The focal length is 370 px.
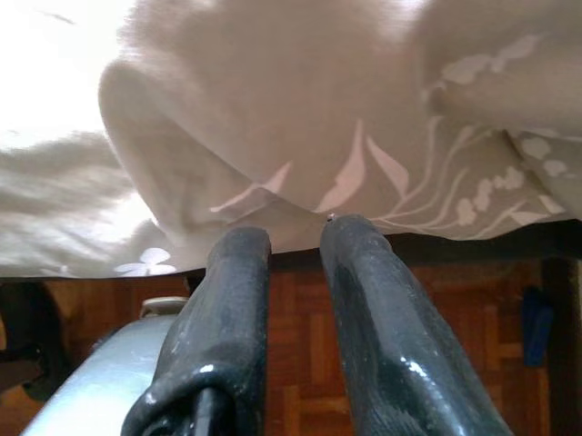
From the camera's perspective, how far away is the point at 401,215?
8.08 inches

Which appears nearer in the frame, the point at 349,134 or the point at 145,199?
the point at 349,134

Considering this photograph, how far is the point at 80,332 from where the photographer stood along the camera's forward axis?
2.050 feet

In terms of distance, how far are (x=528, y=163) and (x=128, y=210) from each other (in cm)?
23.4

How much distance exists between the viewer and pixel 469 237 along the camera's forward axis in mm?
231

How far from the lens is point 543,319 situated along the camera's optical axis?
0.66m

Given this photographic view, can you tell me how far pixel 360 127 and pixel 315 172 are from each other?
0.03m

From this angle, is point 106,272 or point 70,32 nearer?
point 70,32

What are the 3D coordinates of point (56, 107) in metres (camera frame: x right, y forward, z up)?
(-0.121, 0.190, 0.055)

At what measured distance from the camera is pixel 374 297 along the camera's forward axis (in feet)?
0.21

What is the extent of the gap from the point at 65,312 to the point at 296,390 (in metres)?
0.44

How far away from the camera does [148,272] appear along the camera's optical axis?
246mm

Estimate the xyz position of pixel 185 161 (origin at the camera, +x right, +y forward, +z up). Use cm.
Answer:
(-5.0, 17.7, 2.5)

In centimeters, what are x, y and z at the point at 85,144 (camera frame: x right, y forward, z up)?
(-10.8, 19.3, 3.6)

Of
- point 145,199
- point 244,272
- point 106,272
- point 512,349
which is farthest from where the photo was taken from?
point 512,349

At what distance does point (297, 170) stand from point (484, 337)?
2.284ft

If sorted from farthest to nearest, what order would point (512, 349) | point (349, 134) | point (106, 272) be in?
point (512, 349)
point (106, 272)
point (349, 134)

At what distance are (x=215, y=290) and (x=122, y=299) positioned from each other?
64.6 centimetres

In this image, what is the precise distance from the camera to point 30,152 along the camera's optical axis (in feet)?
0.64

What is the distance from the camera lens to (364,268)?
7.1 centimetres

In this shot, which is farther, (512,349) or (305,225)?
(512,349)

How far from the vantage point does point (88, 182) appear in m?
0.20
